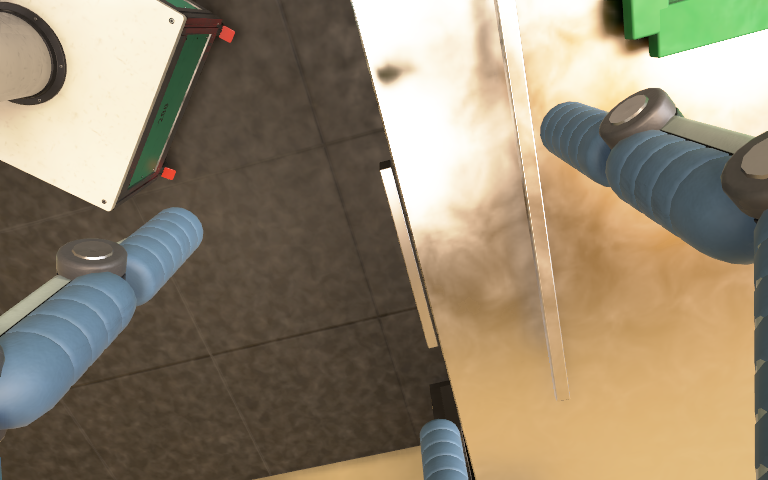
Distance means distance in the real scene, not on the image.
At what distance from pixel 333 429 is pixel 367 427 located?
5.05 inches

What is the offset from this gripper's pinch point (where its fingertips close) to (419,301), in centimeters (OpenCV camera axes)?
(6.1, 9.8, 71.1)

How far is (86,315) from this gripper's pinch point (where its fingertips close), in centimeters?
9.2

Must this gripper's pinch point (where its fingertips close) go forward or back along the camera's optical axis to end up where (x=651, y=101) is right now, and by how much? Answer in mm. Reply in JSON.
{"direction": "back", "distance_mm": 66}

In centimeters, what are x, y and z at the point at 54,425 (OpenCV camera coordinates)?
(-122.4, 68.9, 180.4)

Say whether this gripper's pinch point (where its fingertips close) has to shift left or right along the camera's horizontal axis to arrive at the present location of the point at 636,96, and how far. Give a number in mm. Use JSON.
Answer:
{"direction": "right", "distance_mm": 51}

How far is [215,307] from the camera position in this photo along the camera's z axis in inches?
63.30

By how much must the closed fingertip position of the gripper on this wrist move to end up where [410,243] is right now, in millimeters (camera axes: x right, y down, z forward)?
(42, -7, 665)

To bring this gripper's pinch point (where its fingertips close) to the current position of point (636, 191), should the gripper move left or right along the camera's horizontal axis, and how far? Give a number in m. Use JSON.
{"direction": "right", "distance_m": 0.044}

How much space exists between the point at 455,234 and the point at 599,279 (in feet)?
0.559

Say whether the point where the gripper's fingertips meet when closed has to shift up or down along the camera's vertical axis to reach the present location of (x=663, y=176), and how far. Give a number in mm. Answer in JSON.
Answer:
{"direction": "up", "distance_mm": 24}

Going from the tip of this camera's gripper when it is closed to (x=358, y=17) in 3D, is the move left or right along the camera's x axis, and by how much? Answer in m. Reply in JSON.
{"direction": "left", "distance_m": 0.026}

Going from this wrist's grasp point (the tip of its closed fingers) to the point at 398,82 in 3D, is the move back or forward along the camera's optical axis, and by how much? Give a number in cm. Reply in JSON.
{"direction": "forward", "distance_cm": 28.1}

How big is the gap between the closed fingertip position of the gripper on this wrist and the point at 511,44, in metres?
0.292

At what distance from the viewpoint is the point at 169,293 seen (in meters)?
1.584

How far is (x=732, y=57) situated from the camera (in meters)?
0.442

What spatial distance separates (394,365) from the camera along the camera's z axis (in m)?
1.711

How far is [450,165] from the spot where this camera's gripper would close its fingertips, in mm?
331

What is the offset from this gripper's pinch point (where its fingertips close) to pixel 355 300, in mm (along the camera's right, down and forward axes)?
(-97, 187, 1436)

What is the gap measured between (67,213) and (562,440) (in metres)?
1.495
